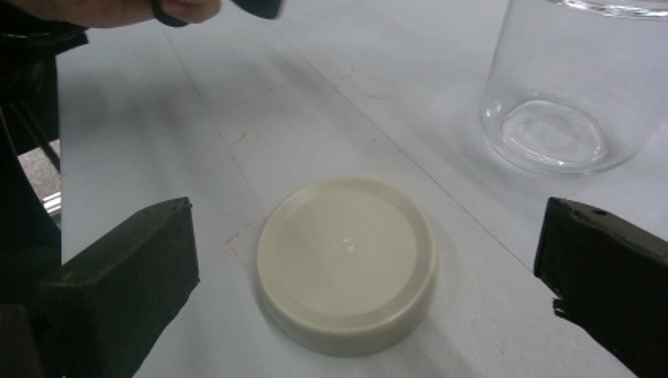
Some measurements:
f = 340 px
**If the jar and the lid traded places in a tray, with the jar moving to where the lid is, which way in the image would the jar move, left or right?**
Left

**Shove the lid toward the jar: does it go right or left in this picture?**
Right

